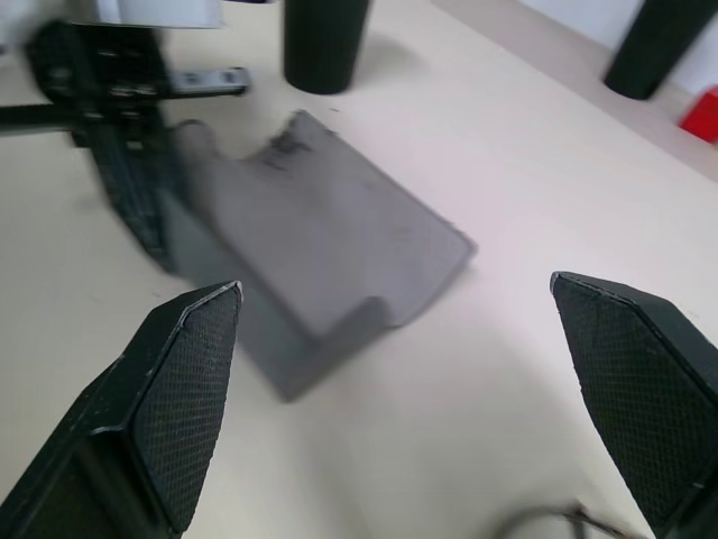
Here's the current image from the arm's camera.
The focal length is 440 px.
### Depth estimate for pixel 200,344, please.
77 millimeters

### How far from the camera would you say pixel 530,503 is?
164 millimeters

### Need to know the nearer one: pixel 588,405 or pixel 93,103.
pixel 588,405

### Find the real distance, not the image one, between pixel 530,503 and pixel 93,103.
227 millimeters

